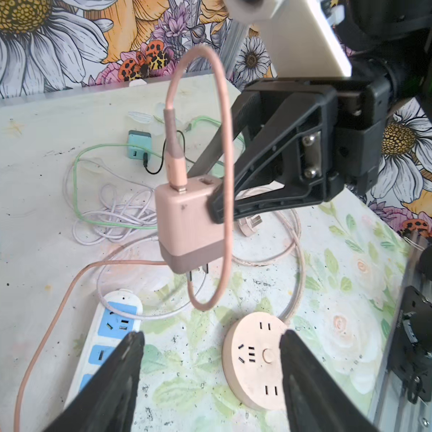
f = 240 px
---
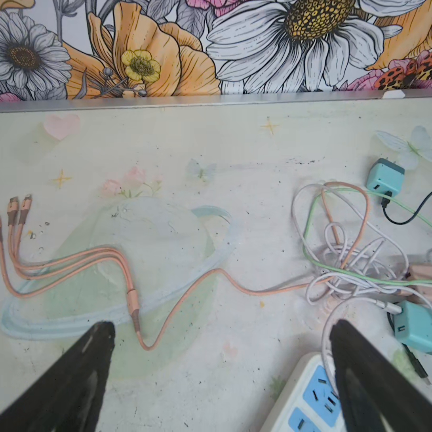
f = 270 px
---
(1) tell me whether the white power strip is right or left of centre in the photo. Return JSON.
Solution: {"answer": "right"}
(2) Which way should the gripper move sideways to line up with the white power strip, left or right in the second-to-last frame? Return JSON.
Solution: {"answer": "left"}
